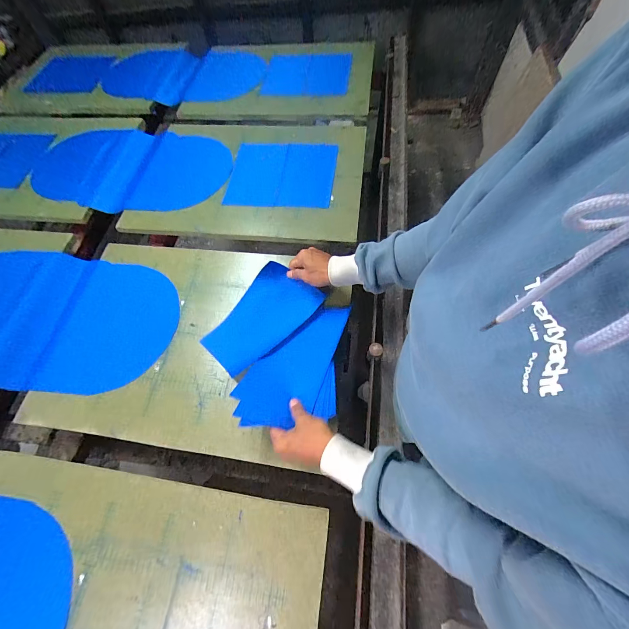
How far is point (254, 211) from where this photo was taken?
30.07 inches

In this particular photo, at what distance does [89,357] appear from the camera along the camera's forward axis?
2.376ft

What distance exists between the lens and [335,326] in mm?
607

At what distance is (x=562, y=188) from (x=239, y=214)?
0.666 m

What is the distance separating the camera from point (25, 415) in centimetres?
57.2

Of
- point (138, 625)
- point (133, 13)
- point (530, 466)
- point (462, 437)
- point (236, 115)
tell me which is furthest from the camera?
point (133, 13)

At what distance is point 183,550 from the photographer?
1.574 feet

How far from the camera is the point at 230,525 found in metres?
0.489

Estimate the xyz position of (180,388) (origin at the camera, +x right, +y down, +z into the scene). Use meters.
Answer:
(-0.270, 0.149, 0.597)

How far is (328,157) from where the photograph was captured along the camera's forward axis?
0.926 metres

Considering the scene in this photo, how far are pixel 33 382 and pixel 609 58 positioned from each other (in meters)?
1.017

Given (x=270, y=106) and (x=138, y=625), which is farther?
(x=270, y=106)

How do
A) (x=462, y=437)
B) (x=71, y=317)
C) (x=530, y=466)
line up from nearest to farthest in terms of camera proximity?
1. (x=530, y=466)
2. (x=462, y=437)
3. (x=71, y=317)

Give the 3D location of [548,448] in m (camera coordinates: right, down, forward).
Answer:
(0.150, 0.086, 0.195)

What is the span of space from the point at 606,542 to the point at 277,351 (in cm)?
48.8

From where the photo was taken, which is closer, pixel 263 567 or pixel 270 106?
pixel 263 567

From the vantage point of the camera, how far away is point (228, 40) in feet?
5.448

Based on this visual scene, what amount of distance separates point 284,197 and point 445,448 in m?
1.005

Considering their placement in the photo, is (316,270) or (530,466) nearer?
(530,466)

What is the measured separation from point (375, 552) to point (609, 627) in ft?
1.282

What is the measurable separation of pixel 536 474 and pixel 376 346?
35.0 cm

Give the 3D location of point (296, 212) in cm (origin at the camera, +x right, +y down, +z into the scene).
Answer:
(-4.8, -26.9, 78.3)

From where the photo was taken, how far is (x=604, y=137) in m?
0.195
